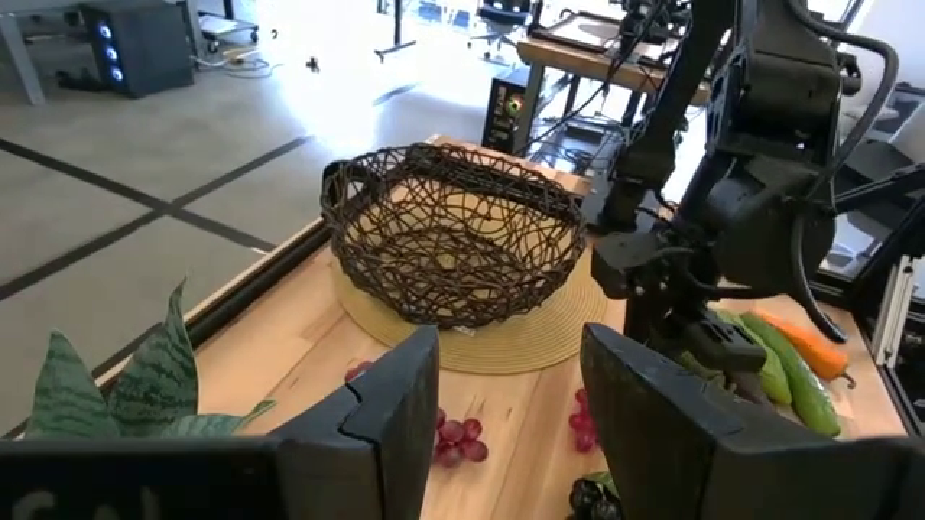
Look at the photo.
Query: Where does the green leaf @ (155, 392) sit laterally compared with the fingertips? (in mm)
Result: Left: 167mm.
Query: In the direction the gripper is pointing, how far off is the green leaf @ (155, 392)? (in mm)
Result: Approximately 100mm.
Query: How far above or below the gripper's pointing line is the green leaf @ (155, 392) in the wrist camera image? (in mm)
Result: Down: 84mm.
